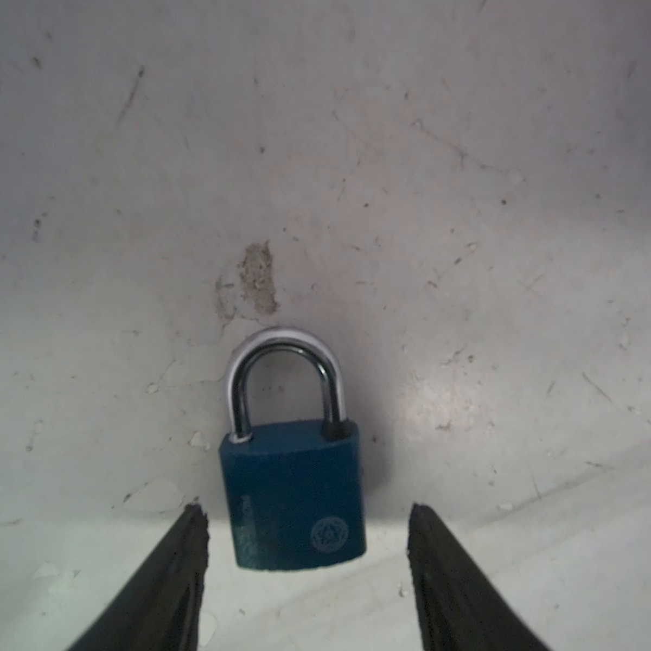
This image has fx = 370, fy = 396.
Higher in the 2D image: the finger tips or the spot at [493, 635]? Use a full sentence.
The finger tips are higher in the 2D image.

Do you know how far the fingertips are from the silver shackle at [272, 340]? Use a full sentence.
The separation between the fingertips and the silver shackle at [272, 340] measures 4.7 centimetres.

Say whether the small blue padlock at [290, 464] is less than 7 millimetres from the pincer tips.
No.

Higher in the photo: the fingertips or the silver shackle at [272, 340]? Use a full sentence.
The silver shackle at [272, 340] is higher in the photo.

